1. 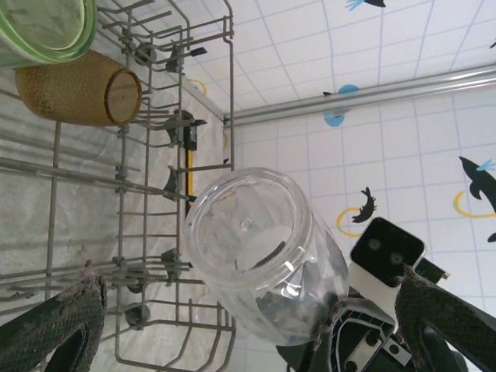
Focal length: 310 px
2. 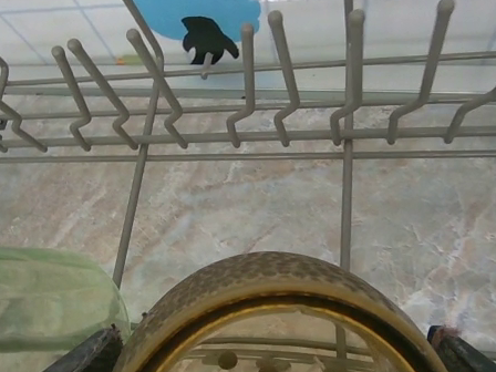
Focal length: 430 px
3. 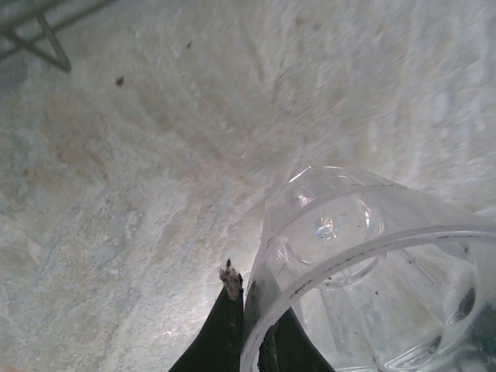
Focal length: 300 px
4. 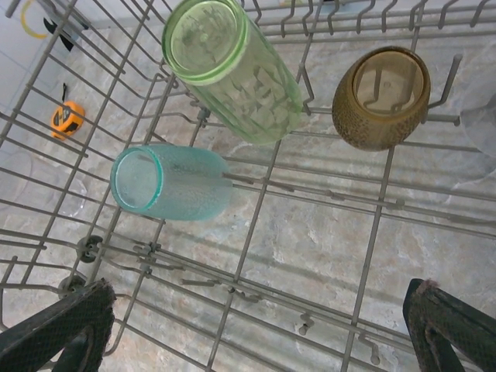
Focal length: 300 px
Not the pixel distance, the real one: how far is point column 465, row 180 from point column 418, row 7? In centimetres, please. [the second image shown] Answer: 10.3
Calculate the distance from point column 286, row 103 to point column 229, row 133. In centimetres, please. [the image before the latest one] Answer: 4.7
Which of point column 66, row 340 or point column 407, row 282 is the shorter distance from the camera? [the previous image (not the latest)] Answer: point column 407, row 282
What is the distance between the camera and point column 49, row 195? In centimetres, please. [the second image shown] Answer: 28.8
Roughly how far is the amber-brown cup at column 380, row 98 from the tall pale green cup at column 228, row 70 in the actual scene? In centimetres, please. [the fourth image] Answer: 10.1
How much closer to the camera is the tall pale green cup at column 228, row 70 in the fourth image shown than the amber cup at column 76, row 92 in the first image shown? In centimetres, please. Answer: 4.9
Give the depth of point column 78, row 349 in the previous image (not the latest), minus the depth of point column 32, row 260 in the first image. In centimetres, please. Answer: -8.1
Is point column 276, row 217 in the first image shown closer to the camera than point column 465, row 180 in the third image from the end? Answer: yes
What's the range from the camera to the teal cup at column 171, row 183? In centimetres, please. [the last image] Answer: 24.2
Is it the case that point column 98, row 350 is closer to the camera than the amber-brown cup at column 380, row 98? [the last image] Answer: yes
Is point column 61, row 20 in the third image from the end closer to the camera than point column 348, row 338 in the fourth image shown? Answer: no
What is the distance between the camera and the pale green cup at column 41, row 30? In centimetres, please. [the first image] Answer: 14.6
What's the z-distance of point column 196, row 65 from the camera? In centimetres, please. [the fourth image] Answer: 19.7
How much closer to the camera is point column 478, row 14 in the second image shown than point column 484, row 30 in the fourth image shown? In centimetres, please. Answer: 6.7
